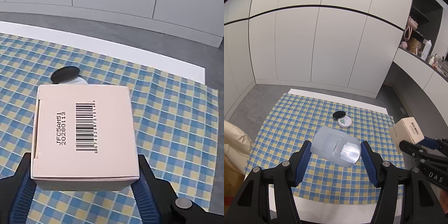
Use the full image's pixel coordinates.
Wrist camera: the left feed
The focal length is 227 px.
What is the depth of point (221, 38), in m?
1.10
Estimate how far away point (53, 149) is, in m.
0.10
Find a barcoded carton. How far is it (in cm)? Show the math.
Pixel: (84, 136)
Endpoints: (32, 137), (134, 137)
Span in the image = 134 − 32 = 102 px
True span ≈ 4.9 cm
Depth = focal length × true span / span in the image = 227 × 4.9 / 102 = 10.9 cm
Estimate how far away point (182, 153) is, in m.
0.33
